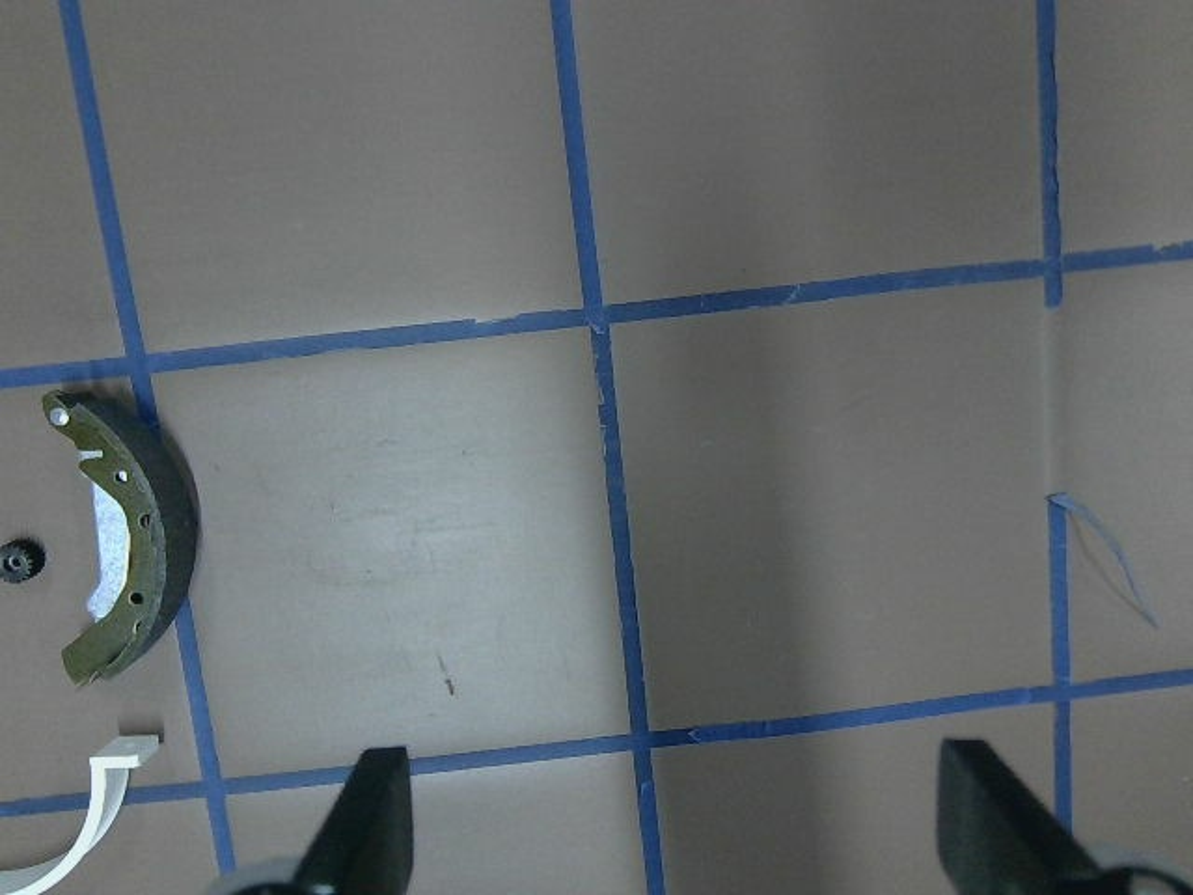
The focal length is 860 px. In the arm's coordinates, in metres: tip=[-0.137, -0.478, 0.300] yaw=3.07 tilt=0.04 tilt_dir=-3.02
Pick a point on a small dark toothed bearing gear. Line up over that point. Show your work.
Small dark toothed bearing gear: pixel (23, 558)
Where the gripper would land: (608, 496)
Error right in the image ≈ -0.310 m
Error up in the image ≈ -0.024 m
Image right, in the arm's axes = (cos(yaw), sin(yaw)) = (cos(3.07), sin(3.07)) = (-0.997, 0.072)
Image up, in the arm's axes = (-sin(yaw), cos(yaw)) = (-0.072, -0.997)
Move = error right · image right + error up · image up = -0.310 · (-0.997, 0.072) + (-0.024) · (-0.072, -0.997) = (0.311, 0.002) m
Target = tip + move = (-0.137, -0.478) + (0.311, 0.002) = (0.174, -0.476) m
Length of the move = √(0.311² + 0.002²) = 0.311 m
Lined up before moving (within 0.02 m)? 0.311 ≥ 0.02, so no
